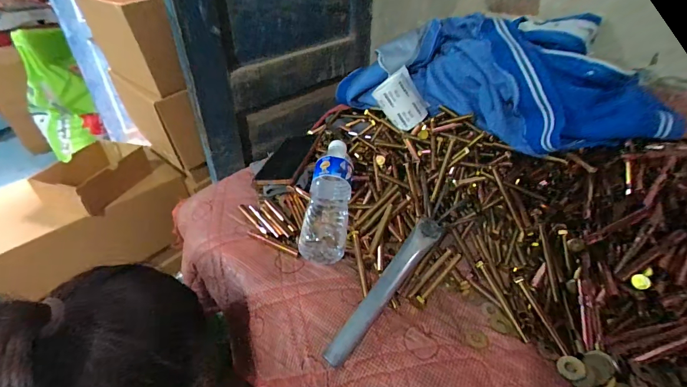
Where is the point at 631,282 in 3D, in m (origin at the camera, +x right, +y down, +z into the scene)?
(0.314, 0.097, 0.383)

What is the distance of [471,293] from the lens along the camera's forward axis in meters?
0.45

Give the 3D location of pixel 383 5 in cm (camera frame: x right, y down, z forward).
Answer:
(8.7, -41.9, 75.1)

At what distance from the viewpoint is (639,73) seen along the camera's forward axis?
52.7cm

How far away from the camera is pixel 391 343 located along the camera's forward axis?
1.242ft

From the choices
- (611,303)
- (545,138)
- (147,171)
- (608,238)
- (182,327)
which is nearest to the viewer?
(182,327)

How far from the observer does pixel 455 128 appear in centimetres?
58.3

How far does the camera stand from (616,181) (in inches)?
18.70

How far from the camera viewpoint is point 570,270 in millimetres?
432

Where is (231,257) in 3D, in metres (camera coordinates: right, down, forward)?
(-0.158, 0.089, 0.465)

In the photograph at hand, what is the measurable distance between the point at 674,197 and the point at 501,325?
25.9cm

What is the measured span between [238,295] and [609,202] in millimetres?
499

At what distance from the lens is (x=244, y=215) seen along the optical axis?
521mm

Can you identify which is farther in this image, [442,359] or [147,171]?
[147,171]

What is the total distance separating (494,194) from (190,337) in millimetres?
465

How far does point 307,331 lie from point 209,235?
21.2 centimetres

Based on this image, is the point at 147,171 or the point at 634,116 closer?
the point at 634,116

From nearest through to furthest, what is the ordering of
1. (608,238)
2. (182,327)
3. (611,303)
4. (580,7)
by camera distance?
1. (182,327)
2. (611,303)
3. (608,238)
4. (580,7)

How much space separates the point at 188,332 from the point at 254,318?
86 millimetres

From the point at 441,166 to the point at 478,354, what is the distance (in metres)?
0.27

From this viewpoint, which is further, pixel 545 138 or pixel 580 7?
pixel 580 7

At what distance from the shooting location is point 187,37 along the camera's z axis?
0.56 meters

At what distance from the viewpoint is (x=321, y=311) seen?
0.40 metres
